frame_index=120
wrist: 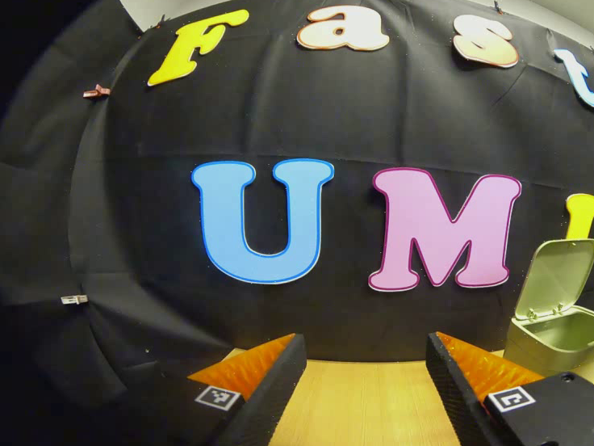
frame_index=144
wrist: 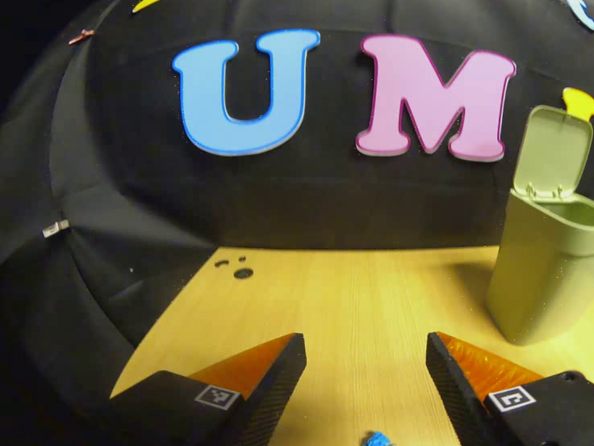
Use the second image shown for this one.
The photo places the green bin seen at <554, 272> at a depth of 21.6 cm.
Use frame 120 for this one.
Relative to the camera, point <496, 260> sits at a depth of 43.7 cm.
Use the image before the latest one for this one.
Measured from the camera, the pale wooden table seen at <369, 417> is 40.0 cm away.
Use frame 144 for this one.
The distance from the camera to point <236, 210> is 65.5 cm.
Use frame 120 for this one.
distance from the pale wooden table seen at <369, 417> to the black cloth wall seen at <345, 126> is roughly 71.9 cm
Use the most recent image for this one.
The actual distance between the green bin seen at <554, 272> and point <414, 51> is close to 50.2 cm.
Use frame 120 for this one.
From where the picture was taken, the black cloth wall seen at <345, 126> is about 49.0 cm away.
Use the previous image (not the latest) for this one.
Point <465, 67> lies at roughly 41.8 cm from the camera.
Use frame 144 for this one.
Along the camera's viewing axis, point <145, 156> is 55.9 cm out.
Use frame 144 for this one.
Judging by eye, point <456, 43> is 32.0 cm from the camera.
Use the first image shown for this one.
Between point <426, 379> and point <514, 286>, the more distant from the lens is point <426, 379>.
